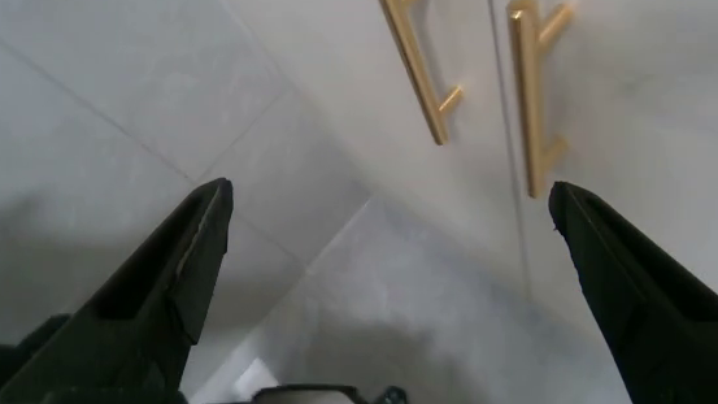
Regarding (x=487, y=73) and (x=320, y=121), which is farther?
(x=320, y=121)

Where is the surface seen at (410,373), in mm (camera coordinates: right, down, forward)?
(96, 317, 788)

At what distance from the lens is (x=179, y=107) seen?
59.9 cm

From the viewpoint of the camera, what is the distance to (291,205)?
2.733ft

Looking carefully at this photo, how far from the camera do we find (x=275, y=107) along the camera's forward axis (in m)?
0.698

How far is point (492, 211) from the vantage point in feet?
1.595

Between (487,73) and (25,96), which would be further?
(25,96)

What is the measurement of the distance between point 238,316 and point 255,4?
2.102 feet

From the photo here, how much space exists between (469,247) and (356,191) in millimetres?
306

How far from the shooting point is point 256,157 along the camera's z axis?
72.5cm

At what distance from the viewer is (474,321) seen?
78.7cm

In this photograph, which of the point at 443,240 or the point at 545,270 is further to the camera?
the point at 443,240

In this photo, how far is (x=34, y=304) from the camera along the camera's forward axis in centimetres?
63.3

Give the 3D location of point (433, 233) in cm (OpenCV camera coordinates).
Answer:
(15.4, 6.4, 89.0)

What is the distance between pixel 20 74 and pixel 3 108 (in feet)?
0.144

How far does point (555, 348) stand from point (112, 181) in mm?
742

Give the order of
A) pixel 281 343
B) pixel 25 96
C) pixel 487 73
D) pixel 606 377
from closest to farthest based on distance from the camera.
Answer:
pixel 487 73
pixel 25 96
pixel 606 377
pixel 281 343

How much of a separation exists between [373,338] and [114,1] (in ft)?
2.253

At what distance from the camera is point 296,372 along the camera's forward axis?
88.5 centimetres

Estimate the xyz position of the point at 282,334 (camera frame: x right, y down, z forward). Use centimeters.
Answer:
(-16.8, 28.9, 93.5)

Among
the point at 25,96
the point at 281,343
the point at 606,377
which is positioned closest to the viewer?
the point at 25,96

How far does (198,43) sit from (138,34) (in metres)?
0.074

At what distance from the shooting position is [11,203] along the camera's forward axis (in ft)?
1.758
